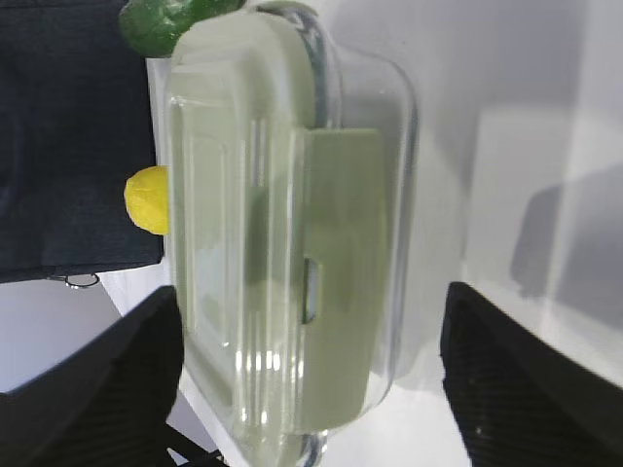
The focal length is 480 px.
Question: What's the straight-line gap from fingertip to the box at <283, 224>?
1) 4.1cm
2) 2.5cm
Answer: 2

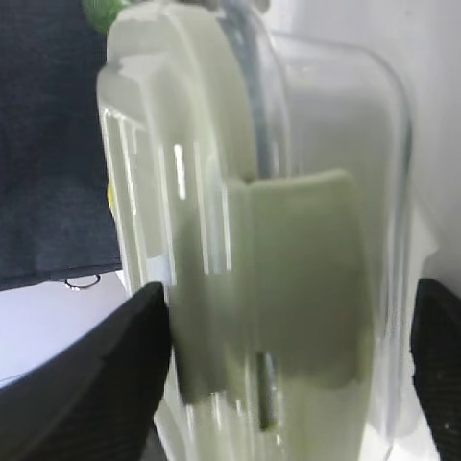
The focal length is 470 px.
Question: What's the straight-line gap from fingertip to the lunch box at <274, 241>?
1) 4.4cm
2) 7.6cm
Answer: 1

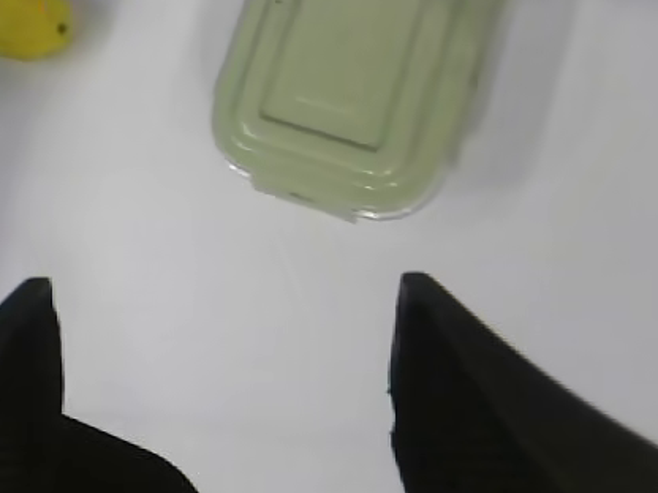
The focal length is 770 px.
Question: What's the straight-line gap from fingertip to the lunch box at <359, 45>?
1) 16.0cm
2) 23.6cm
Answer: 2

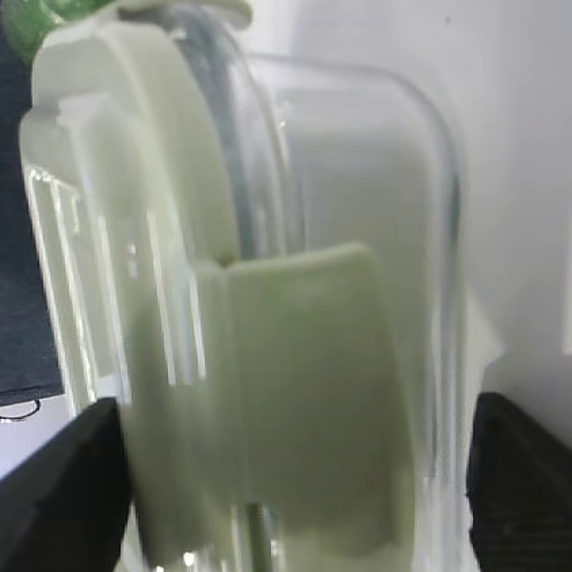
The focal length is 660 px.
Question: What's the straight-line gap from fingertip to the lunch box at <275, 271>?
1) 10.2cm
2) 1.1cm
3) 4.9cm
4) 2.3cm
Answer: 3

